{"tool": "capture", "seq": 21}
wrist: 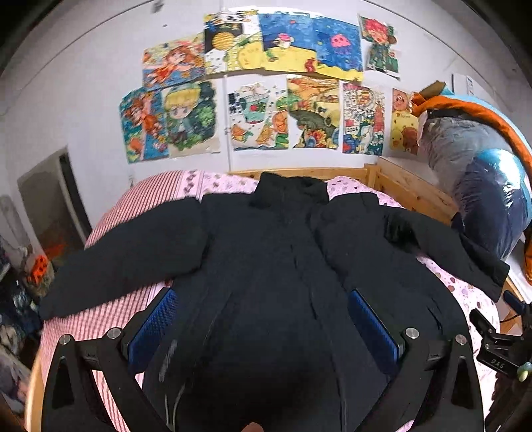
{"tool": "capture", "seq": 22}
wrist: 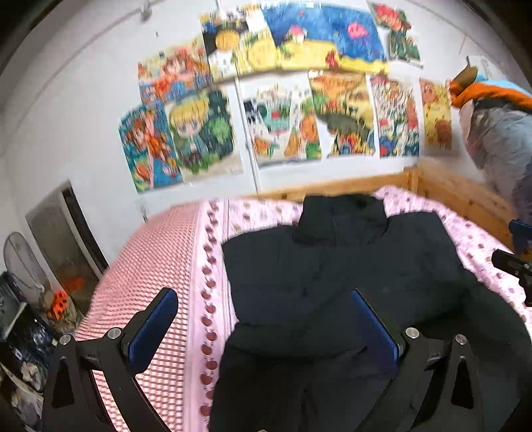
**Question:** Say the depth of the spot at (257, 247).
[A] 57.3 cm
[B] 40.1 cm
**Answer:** B

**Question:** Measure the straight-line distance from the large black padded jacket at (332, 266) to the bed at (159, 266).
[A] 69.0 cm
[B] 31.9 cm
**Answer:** B

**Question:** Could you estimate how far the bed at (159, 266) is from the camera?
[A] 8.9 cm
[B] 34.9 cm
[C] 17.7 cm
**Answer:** B

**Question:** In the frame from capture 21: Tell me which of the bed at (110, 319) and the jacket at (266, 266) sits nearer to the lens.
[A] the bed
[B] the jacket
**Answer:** A

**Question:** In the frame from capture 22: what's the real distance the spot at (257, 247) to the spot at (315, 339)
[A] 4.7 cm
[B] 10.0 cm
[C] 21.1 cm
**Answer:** C

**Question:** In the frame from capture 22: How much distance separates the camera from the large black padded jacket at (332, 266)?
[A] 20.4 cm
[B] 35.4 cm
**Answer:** B

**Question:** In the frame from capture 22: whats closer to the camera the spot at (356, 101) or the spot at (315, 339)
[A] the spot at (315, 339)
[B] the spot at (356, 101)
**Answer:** A

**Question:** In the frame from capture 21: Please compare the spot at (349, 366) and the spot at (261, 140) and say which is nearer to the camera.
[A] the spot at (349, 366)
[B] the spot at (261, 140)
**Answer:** A

